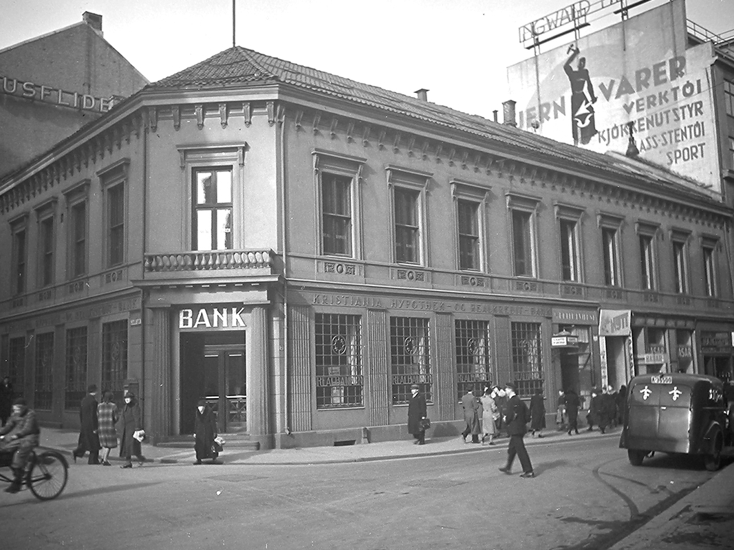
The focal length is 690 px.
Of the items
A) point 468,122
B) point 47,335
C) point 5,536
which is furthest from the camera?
point 468,122

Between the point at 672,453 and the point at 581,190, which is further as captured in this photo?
the point at 581,190

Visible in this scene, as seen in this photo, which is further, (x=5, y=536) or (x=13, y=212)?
(x=13, y=212)

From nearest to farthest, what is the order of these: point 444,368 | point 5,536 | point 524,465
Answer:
1. point 5,536
2. point 524,465
3. point 444,368

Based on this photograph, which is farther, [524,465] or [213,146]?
[213,146]

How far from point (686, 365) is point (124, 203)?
87.1 feet

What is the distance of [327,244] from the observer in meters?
21.7

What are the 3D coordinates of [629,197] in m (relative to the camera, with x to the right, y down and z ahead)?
(11.95, -3.52, 31.76)

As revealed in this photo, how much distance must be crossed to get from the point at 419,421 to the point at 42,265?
1152 centimetres

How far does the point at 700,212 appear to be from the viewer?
3232cm

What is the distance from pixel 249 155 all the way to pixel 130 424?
857 centimetres

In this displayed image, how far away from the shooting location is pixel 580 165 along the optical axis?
96.6ft

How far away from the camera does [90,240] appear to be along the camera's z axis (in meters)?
20.5

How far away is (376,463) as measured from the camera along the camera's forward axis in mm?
16780

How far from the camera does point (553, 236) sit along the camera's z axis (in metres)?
28.6

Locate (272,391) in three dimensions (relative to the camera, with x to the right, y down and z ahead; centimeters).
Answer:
(-267, 331, 1957)

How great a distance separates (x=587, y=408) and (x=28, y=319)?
73.0ft

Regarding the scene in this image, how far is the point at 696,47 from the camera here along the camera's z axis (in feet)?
60.2

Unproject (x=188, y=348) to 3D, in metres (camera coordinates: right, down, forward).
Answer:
(-5.18, 2.13, 20.00)

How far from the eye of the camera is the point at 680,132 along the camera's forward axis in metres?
33.6

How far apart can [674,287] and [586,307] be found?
227 inches

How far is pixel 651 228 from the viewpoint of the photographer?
106 feet

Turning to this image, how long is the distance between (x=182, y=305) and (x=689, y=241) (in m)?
24.1
